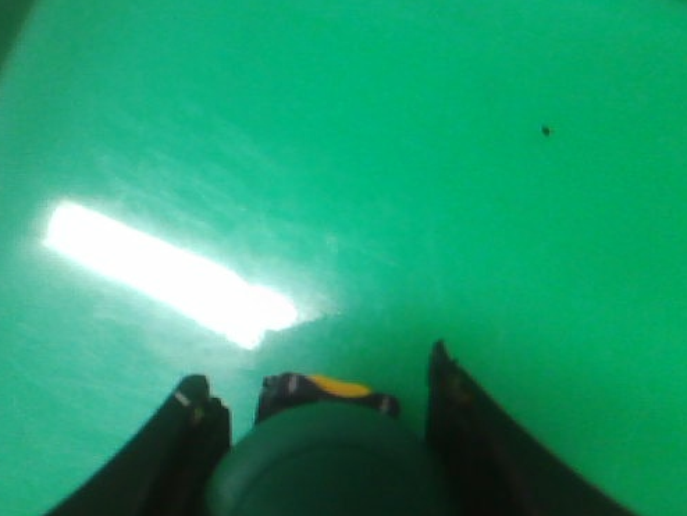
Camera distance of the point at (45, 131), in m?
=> I'd say 0.186 metres.
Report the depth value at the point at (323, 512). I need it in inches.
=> Somewhere near 3.6 inches.
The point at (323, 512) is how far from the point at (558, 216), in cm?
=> That's roughly 12.0 centimetres.
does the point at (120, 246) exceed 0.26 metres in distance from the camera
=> nope
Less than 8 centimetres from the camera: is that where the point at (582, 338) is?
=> nope
